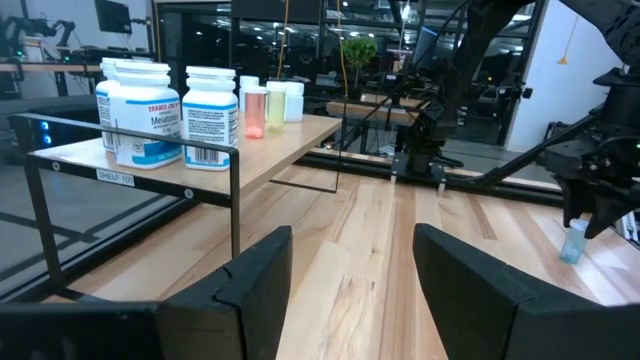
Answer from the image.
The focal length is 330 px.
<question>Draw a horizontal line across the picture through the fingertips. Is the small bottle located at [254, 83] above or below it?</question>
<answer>above</answer>
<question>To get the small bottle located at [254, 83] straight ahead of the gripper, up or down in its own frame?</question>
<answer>up</answer>
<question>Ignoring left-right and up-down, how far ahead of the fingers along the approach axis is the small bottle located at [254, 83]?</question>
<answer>32.7 centimeters</answer>
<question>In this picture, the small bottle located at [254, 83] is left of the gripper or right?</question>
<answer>left</answer>
